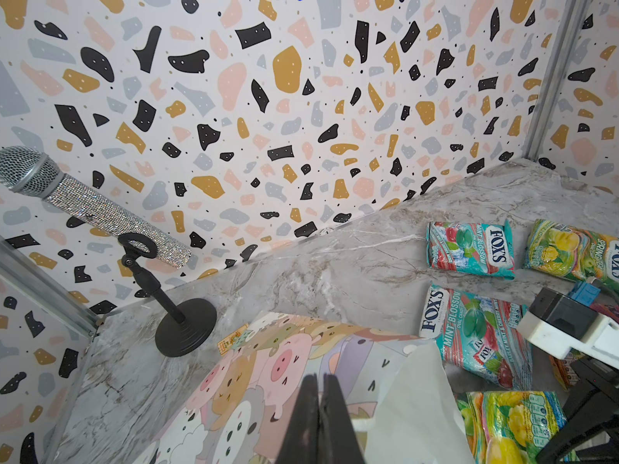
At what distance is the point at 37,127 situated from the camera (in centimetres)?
42.7

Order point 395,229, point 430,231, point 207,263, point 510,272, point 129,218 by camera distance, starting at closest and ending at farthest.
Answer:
point 129,218 < point 510,272 < point 430,231 < point 395,229 < point 207,263

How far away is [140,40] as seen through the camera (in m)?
0.410

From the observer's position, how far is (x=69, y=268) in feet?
1.806

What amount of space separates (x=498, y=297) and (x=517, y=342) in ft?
0.281

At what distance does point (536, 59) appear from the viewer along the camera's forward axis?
58.5cm

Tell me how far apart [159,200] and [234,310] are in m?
0.251

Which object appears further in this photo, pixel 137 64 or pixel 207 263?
pixel 207 263

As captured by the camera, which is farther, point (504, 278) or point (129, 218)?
point (504, 278)

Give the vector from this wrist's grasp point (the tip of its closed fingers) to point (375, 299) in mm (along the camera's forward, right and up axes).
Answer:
(371, 116, -61)

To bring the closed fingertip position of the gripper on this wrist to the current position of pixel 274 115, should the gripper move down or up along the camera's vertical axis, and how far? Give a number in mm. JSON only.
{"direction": "up", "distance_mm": 262}

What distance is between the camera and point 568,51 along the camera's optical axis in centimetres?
57.0

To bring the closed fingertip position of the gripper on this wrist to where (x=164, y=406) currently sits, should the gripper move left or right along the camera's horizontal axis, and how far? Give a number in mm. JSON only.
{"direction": "left", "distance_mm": 233}

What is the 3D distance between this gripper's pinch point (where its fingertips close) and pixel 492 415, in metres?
0.263

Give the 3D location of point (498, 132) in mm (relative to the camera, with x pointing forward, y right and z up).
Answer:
(664, 499, 242)

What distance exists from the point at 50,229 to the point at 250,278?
367mm

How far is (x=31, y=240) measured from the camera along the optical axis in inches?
19.84

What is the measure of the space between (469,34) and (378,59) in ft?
0.660

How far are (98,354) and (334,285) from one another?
48.0 cm

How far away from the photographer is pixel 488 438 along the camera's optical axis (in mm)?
233

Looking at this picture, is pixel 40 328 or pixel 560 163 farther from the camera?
pixel 560 163

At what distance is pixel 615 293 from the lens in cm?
36.2

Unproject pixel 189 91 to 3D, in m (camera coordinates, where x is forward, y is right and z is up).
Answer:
(0.457, -0.198, 0.218)

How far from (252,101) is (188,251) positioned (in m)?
0.275

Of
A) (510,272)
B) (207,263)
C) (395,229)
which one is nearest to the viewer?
(510,272)

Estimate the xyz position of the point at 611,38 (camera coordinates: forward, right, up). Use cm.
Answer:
(50.7, 61.0, 36.4)

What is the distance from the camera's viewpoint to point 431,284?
43.7 centimetres
